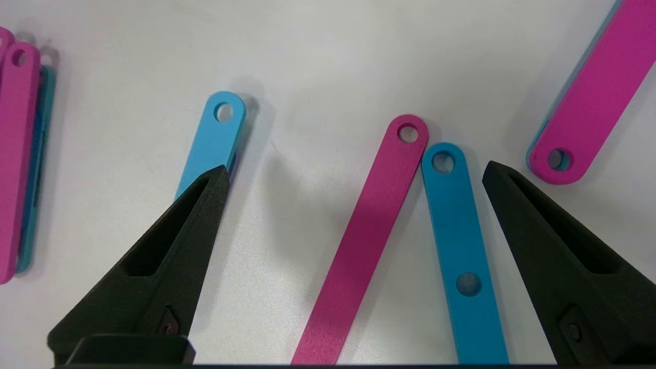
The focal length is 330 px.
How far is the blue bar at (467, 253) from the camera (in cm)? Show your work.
True size ≈ 1.9 cm
Endpoints: (438, 260), (486, 250)
Size in the image = √((486 - 438)² + (260 - 250)²) = 49 px
Depth = focal length · true size / size in the image = 330 · 1.9 / 49 = 12.8 cm
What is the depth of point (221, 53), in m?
0.169
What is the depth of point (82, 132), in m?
0.180
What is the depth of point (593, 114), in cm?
12.4
